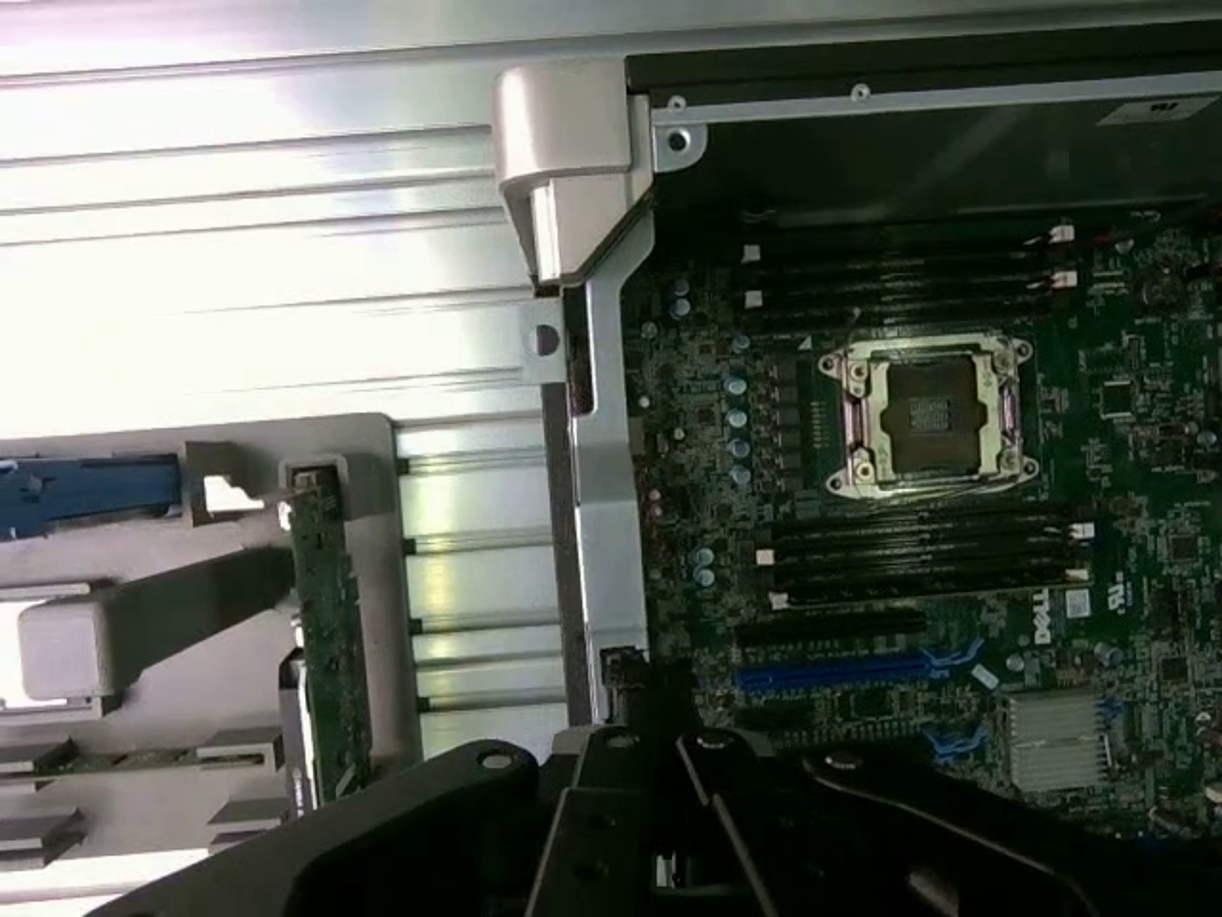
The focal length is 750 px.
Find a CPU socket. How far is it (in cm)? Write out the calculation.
Position in the image: (930, 402)
Edge pixels: (844, 421), (1017, 410)
Size in pixels = √((1017 - 844)² + (421 - 410)²) = 173 px
Physical size ≈ 8.3 cm
Depth = focal length · physical size / size in pixels = 750 · 8.3 / 173 = 36.0 cm
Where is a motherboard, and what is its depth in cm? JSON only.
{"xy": [927, 447], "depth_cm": 35.1}
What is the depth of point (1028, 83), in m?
0.202
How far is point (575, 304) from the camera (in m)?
0.217
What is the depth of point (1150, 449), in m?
0.357
